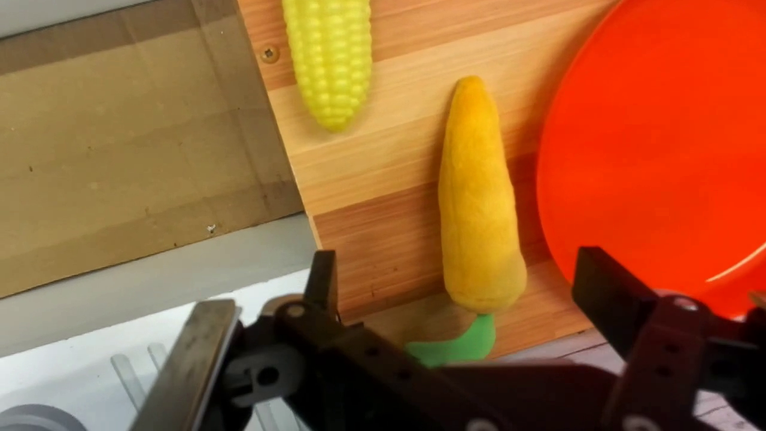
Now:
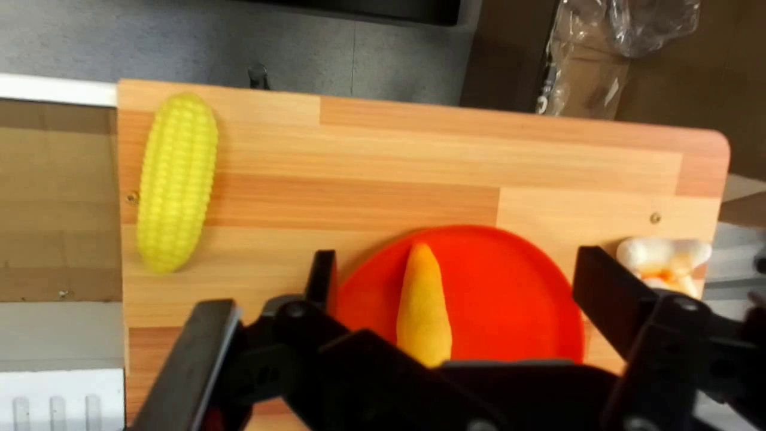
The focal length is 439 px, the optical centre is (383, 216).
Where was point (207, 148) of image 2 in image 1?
out of view
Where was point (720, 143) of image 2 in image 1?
out of view
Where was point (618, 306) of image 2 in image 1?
on the gripper
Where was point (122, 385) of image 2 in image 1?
hidden
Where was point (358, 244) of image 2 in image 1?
[555, 37]
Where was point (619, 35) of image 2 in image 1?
out of view
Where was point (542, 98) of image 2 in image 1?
out of view
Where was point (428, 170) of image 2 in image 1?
out of view
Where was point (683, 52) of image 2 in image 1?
out of view
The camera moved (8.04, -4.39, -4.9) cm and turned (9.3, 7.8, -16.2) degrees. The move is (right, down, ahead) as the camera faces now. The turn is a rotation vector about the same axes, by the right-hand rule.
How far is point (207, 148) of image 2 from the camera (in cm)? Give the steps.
Match in image 1: out of view, so can't triangulate
Estimated depth: about 22.6 cm
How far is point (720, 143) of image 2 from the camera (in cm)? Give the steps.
Match in image 1: out of view, so can't triangulate
Estimated depth: about 30.1 cm
